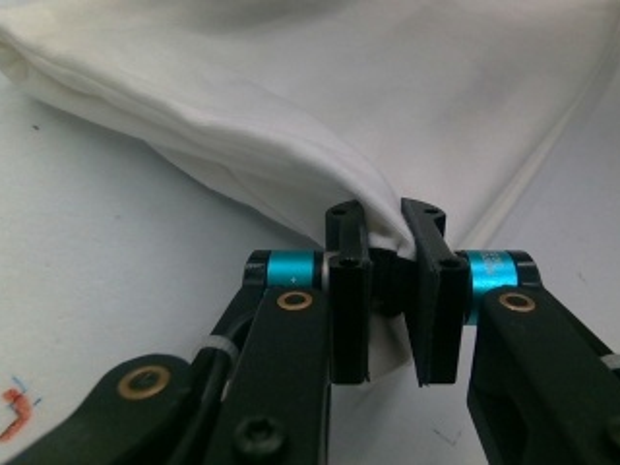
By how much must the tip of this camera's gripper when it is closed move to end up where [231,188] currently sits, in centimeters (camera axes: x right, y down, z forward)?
(-4.2, -2.1, 1.6)

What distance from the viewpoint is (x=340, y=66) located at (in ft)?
0.597

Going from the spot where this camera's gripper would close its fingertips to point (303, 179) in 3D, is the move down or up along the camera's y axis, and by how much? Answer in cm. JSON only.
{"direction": "up", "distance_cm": 2.1}

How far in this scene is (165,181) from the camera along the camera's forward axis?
5.60 inches

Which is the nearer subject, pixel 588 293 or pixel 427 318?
pixel 427 318

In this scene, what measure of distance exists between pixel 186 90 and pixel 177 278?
5.4cm

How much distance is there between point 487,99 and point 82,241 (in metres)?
0.169

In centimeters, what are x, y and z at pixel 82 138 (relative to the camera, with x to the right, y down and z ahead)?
(-7.7, -3.2, 14.9)

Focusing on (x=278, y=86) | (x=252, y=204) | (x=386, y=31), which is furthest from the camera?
(x=386, y=31)

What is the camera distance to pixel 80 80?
12.2 cm

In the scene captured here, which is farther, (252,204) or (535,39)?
(535,39)

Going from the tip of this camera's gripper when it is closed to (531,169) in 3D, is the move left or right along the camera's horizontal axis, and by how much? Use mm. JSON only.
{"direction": "right", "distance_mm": 70}

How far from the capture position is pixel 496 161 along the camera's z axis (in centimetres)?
16.3

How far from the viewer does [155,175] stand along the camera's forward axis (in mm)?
143

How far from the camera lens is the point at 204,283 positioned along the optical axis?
0.403 ft

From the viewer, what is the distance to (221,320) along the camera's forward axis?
7.8 cm

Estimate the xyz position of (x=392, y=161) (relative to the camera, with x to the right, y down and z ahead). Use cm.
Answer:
(3.1, -2.7, 15.7)

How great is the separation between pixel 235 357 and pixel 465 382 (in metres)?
0.066

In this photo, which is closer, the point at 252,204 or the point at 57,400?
the point at 57,400

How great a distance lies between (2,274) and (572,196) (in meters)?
0.191

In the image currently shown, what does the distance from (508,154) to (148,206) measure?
13.7 centimetres

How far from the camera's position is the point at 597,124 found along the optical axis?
18.5cm

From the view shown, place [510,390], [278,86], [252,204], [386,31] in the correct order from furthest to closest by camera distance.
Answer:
[386,31]
[278,86]
[252,204]
[510,390]

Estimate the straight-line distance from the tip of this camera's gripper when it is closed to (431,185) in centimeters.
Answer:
5.4

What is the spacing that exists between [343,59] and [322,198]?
0.340 ft

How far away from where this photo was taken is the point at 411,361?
3.94 inches

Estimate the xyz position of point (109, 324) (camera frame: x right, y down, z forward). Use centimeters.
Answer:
(-5.2, 2.4, 11.4)
